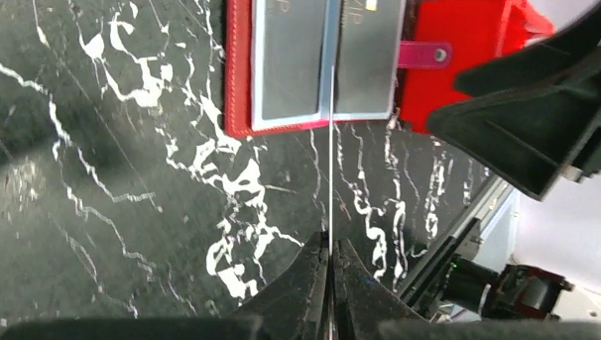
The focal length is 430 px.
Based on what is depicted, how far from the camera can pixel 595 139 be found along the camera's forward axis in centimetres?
21.6

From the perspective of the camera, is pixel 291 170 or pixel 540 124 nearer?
pixel 540 124

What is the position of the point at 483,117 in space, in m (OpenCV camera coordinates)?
(0.103, -0.030, 0.235)

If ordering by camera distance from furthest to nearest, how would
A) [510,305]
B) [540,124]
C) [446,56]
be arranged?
[510,305] → [446,56] → [540,124]

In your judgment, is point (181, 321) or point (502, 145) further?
point (502, 145)

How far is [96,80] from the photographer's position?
0.633ft

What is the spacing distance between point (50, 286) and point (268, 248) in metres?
0.135

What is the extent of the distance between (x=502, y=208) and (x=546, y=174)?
0.517 meters

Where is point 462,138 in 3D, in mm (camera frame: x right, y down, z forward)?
(96, -19, 246)

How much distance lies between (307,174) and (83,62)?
0.163 metres

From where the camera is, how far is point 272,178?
285 mm

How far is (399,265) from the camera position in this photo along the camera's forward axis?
459 millimetres

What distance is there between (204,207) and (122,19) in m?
0.106

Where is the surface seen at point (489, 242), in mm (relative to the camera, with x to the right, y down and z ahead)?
(318, 121, 691)

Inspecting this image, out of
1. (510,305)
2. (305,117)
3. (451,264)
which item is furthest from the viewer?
(451,264)

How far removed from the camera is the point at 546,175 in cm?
22.6

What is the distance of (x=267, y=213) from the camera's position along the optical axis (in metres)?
0.290

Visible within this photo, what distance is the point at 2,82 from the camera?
6.68 inches

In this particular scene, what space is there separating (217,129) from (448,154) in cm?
32.2

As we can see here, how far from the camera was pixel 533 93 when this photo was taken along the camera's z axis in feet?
0.693

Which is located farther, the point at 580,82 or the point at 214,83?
the point at 214,83

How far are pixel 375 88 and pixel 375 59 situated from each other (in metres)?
0.020

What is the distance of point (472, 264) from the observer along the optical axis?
0.547 meters
